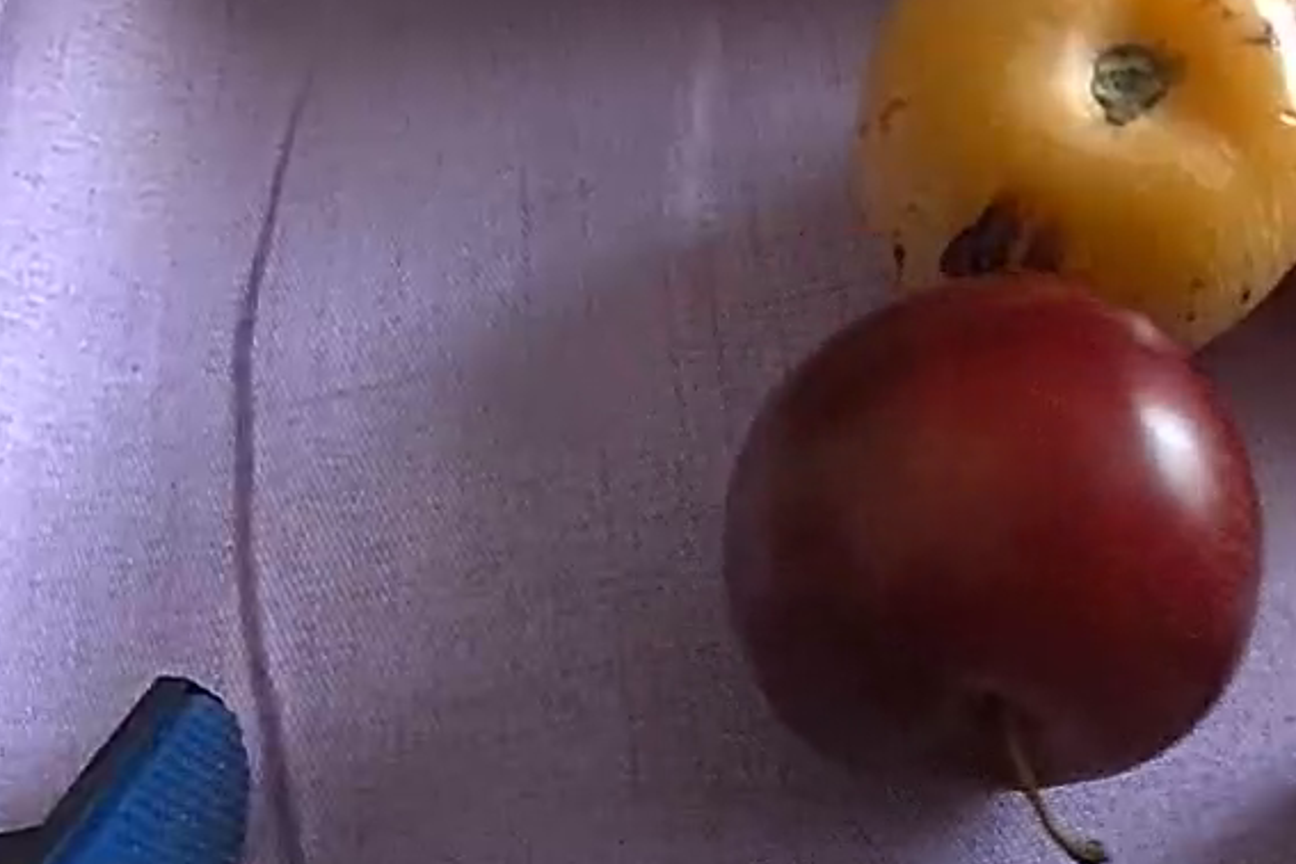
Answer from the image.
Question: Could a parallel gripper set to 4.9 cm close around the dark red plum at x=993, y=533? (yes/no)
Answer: Yes.

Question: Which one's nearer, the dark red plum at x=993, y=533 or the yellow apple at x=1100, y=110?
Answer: dark red plum

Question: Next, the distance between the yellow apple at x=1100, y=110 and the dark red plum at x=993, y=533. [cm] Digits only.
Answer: 4.1

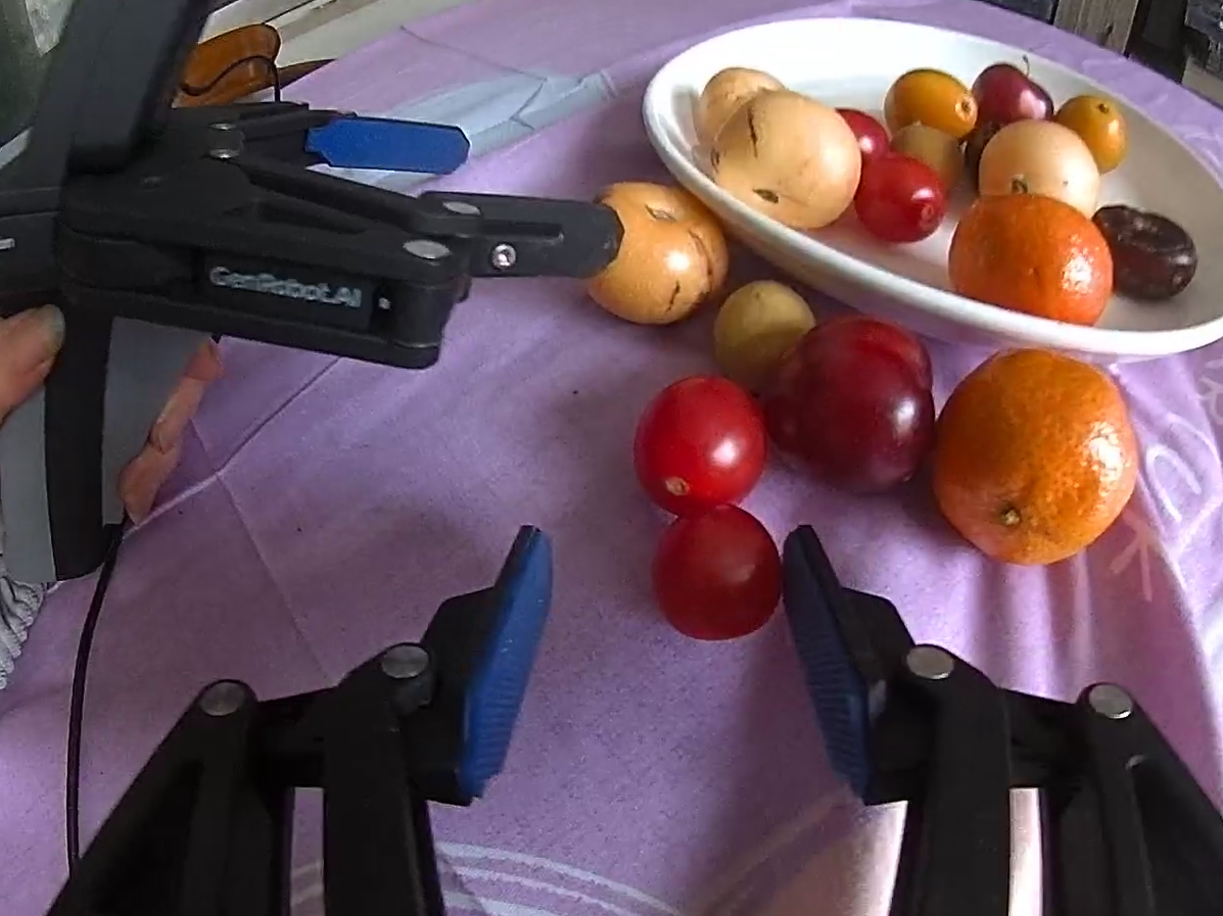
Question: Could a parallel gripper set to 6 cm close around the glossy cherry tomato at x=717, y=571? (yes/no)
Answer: Yes.

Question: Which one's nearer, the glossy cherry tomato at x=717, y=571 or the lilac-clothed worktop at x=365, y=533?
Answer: glossy cherry tomato

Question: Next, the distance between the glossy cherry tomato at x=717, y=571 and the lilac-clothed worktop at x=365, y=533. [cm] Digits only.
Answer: 9.3

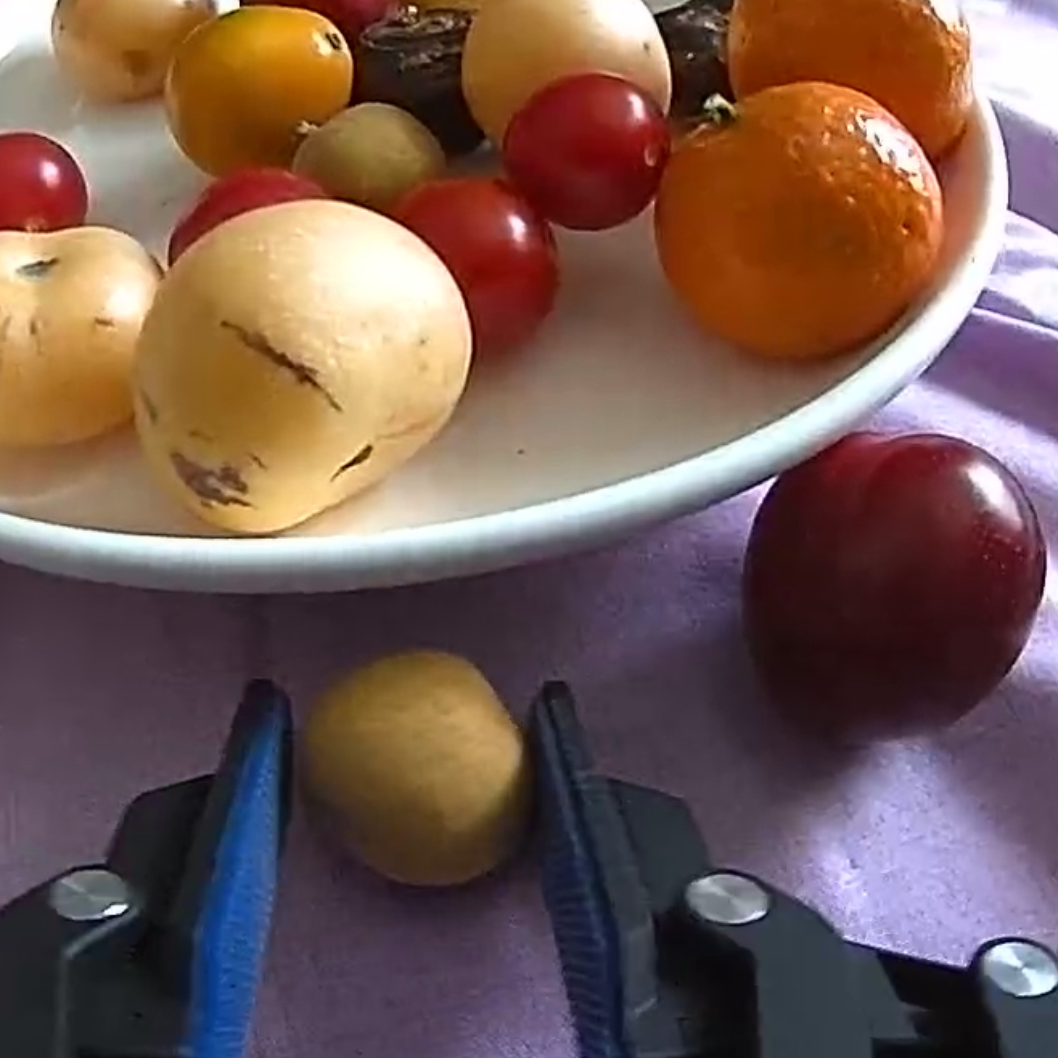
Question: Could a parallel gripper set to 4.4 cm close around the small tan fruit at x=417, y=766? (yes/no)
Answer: Yes.

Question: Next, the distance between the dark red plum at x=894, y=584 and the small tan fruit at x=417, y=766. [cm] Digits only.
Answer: 5.8

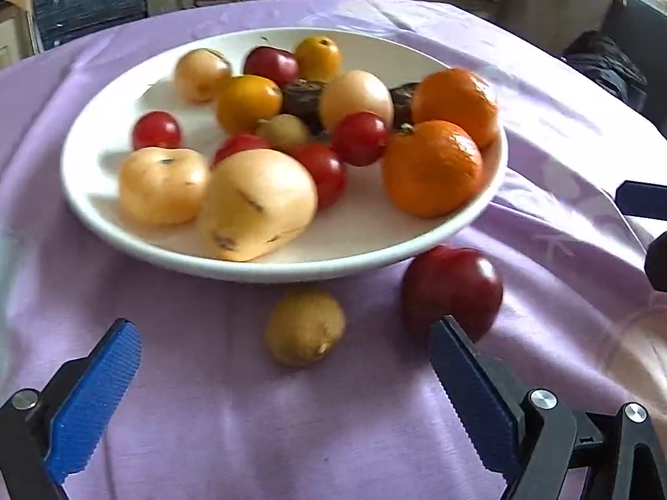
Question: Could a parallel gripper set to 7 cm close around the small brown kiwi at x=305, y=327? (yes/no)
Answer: Yes.

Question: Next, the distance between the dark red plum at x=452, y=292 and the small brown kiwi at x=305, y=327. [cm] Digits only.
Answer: 5.2

